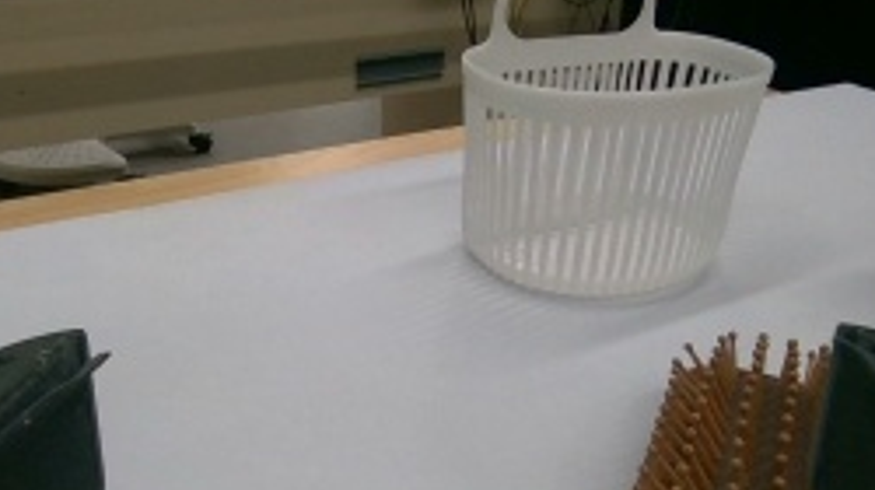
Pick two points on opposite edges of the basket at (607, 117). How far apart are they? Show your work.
Real size ≈ 12.1 cm
Opposite edges: (464, 78), (739, 161)
Size in pixels = √((739 - 464)² + (161 - 78)²) = 287 px
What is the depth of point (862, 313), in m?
0.329
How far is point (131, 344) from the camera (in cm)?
30.7
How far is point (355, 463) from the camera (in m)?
0.249
